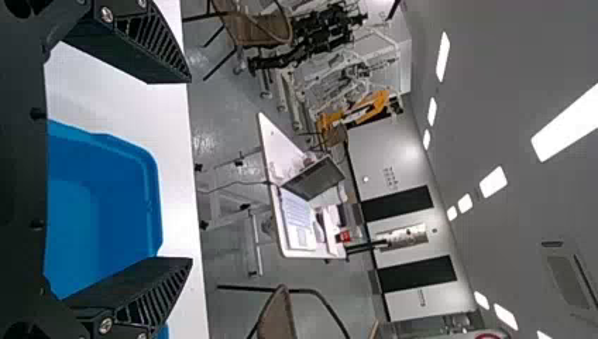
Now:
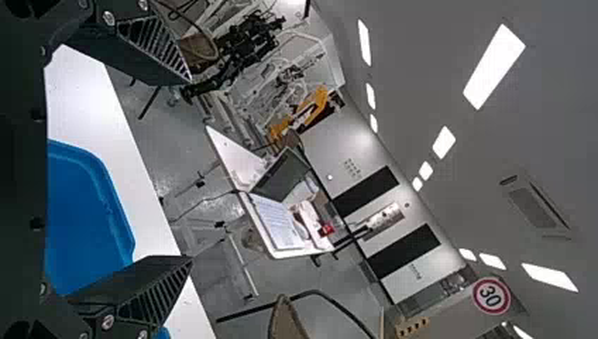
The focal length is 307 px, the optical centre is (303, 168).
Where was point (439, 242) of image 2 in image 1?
[456, 277]
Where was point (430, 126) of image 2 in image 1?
[484, 162]
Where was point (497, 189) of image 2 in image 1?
[535, 249]
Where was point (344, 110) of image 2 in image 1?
[400, 119]
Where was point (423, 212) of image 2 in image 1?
[449, 243]
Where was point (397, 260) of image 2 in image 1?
[406, 281]
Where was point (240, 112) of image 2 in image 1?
[298, 94]
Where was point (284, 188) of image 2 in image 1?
[314, 189]
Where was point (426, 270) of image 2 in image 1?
[433, 300]
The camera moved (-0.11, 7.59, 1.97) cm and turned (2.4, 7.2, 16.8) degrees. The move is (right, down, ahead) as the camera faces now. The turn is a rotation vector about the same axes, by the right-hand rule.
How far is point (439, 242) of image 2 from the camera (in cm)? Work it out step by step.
Match in image 1: (456, 277)
Lens distortion: small
With the camera's turn undone = (456, 277) rotated by (-2.4, -7.2, -16.8) degrees = (438, 243)
Disparity in x = 438 - 439 = -1 px, too small to triangulate
Depth by eye: about 907.2 cm
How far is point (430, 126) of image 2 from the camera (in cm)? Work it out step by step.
Match in image 1: (484, 162)
Lens distortion: small
With the camera's turn undone = (484, 162) rotated by (-2.4, -7.2, -16.8) degrees = (429, 131)
Disparity in y = 131 - 126 = 5 px, too small to triangulate
Depth by eye: about 526.5 cm
